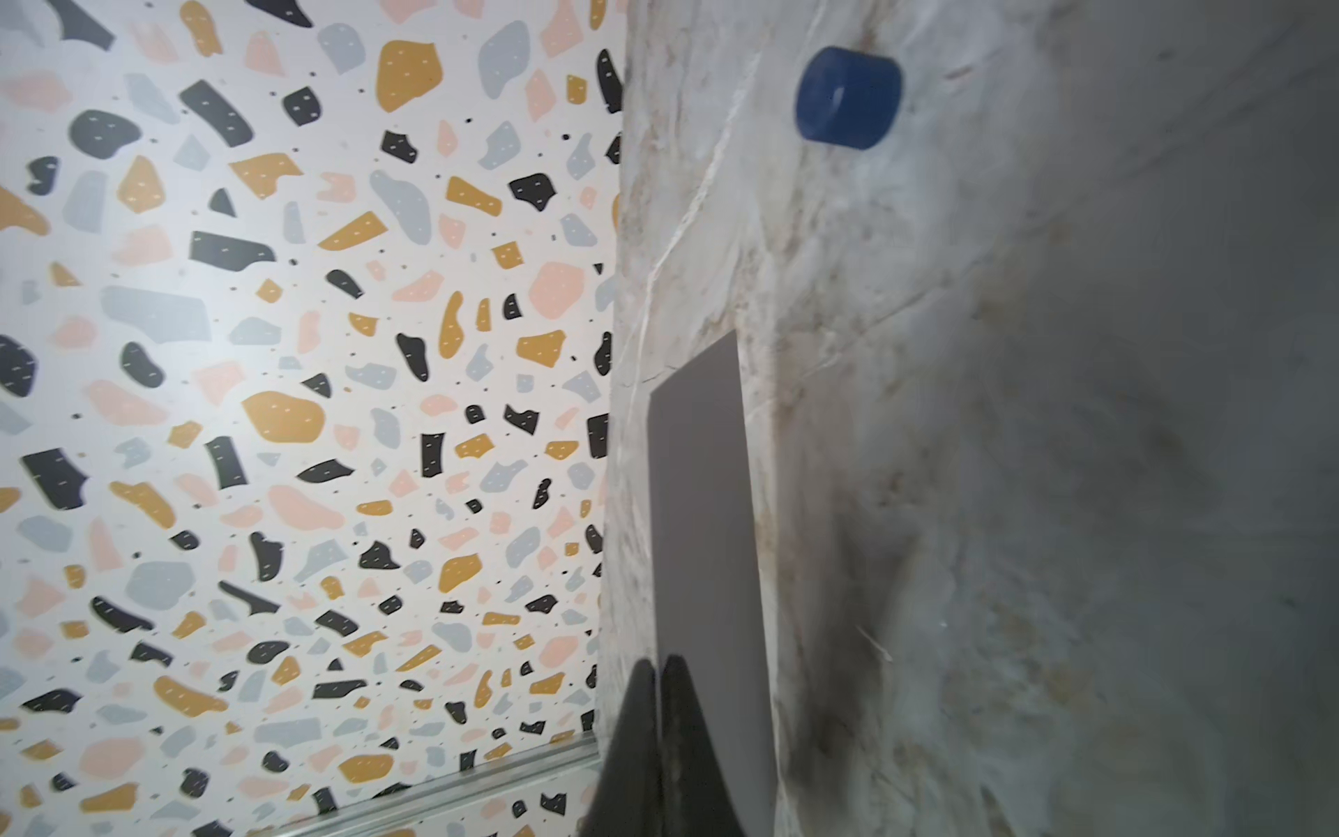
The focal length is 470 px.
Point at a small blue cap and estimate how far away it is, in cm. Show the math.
Position in the image: (848, 98)
Endpoints: (797, 88), (898, 108)
Apparent span = √((898 - 797)² + (108 - 88)²) = 103 px
True span ≈ 3.3 cm
Depth = focal length · true span / apparent span = 470 · 3.3 / 103 = 15.1 cm
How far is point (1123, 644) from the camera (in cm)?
10.6
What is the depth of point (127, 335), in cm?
40.6
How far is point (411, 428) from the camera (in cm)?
51.5
